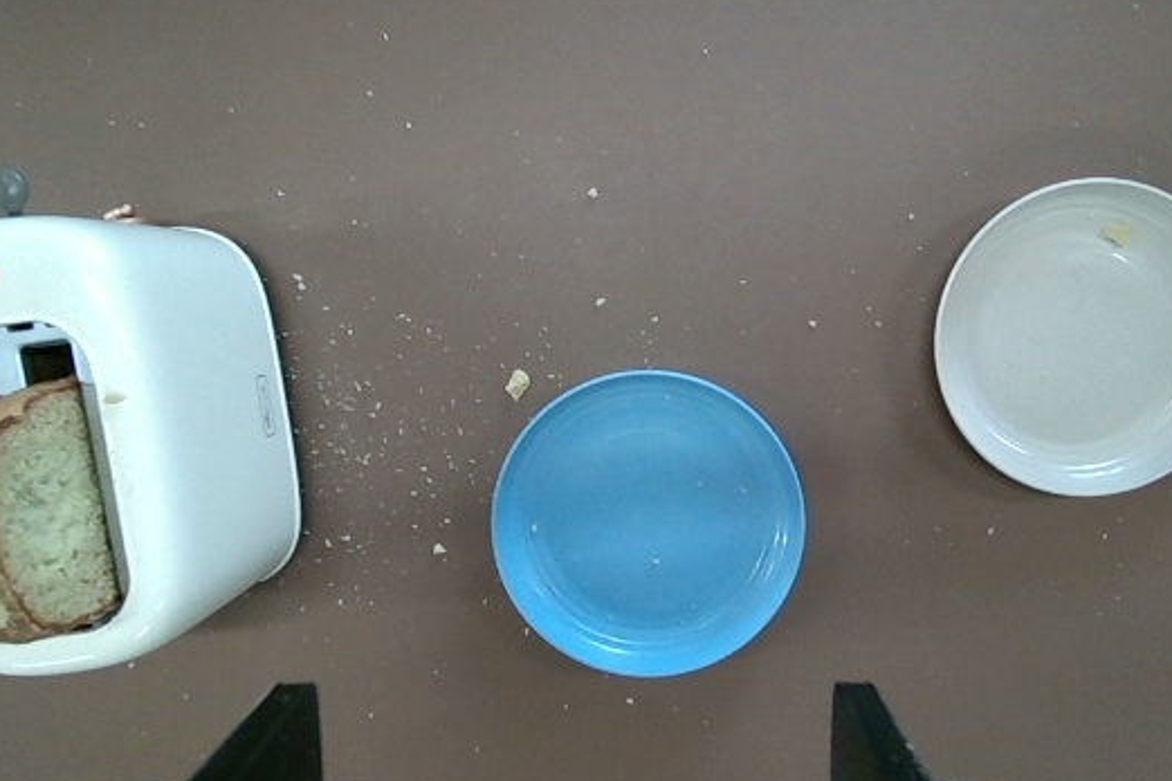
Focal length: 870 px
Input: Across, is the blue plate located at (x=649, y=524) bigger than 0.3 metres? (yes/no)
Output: No.
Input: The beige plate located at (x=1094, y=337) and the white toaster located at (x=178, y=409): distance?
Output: Roughly 0.531 metres.
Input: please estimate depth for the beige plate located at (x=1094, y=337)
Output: Roughly 0.546 metres.
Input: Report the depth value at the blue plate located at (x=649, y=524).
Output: Roughly 0.567 metres.
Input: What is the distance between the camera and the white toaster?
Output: Roughly 0.429 metres.
